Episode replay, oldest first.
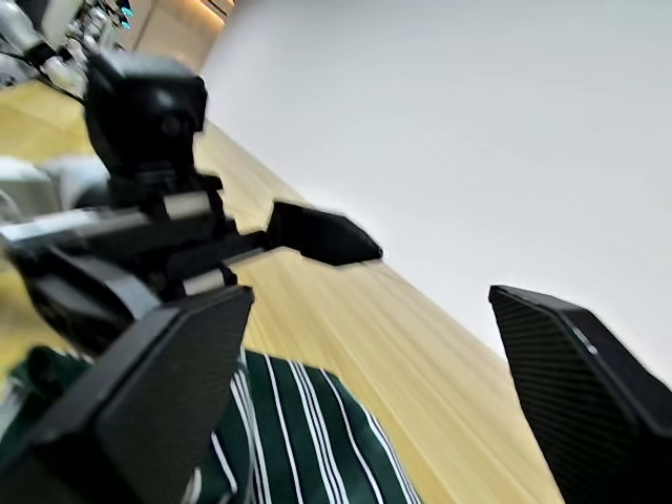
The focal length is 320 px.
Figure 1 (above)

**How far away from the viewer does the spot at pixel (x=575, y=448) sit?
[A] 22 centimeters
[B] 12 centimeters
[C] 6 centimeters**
C

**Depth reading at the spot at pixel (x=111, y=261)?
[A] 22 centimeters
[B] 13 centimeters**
B

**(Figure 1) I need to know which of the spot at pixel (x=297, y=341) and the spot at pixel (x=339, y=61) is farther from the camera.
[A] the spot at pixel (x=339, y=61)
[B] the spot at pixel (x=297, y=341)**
A

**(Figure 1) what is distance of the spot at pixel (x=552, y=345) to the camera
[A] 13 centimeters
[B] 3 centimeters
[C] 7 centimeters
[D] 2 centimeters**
C

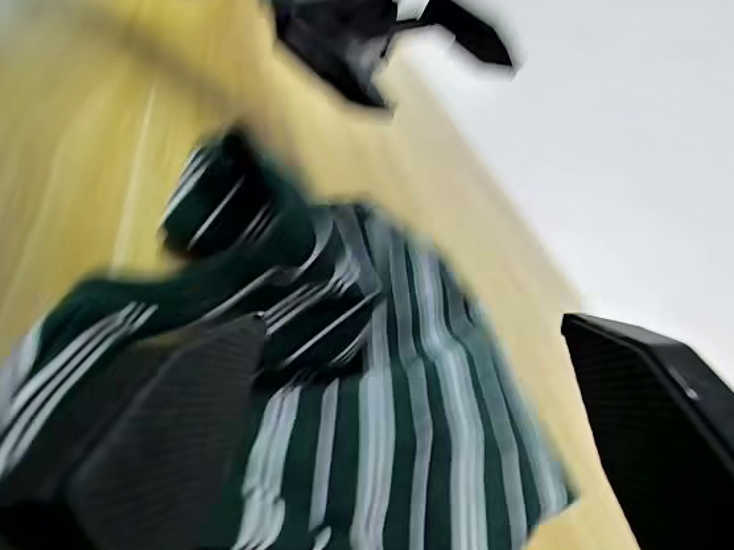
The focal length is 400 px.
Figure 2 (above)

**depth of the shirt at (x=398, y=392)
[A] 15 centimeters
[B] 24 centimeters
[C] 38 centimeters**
B

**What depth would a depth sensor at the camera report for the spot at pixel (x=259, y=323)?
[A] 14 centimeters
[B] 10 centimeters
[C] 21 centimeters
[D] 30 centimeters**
B

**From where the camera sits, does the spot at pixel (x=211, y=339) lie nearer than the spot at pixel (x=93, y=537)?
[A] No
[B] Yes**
A

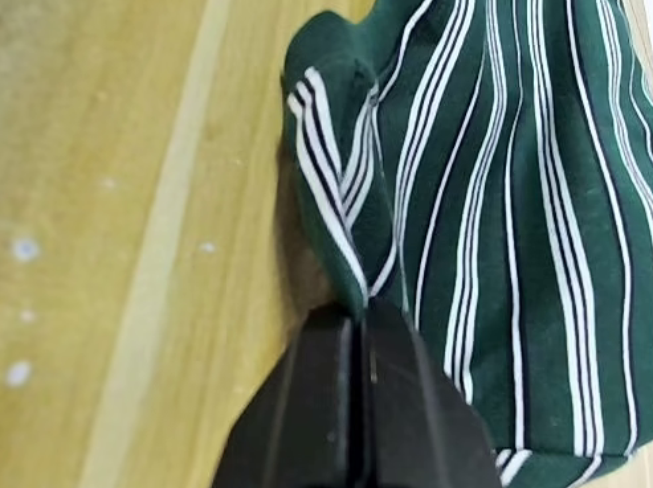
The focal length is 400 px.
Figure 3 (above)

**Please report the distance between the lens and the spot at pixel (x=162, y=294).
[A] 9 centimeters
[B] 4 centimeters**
A

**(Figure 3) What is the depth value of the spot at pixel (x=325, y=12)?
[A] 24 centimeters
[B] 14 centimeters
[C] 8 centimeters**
B

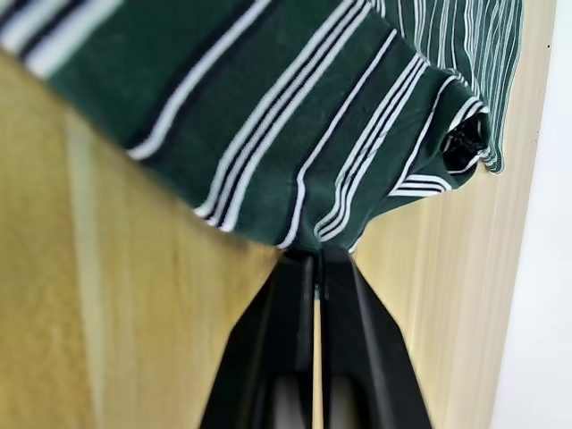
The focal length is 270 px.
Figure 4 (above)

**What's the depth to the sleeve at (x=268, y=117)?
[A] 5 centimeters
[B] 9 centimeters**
B

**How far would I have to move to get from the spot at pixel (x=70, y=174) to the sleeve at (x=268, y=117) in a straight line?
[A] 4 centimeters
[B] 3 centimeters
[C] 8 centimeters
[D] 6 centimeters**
D

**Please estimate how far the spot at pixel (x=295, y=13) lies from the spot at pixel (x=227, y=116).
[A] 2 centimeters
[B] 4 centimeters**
B

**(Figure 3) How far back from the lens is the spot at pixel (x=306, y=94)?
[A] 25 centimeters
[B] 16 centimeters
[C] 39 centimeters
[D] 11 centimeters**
D

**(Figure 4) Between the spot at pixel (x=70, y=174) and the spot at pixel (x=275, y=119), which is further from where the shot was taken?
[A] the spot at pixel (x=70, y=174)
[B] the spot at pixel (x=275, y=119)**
B

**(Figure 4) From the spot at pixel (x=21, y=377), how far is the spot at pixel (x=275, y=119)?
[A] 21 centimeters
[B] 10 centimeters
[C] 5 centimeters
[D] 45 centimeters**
B

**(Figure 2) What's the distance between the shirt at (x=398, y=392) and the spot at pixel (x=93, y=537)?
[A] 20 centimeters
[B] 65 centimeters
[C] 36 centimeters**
A

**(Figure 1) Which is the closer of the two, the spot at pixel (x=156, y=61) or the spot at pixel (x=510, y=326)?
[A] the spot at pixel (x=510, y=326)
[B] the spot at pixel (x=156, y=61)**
A

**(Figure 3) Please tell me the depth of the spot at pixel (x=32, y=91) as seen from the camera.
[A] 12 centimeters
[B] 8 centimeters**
B

